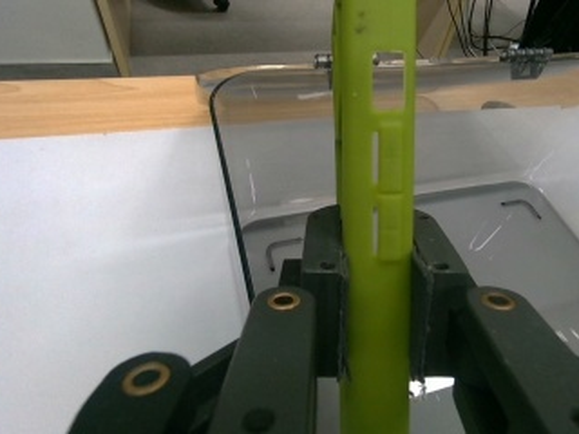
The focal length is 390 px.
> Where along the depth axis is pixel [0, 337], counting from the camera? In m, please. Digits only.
0.189
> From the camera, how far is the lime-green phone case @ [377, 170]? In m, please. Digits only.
0.083
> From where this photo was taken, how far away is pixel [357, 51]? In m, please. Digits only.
0.080
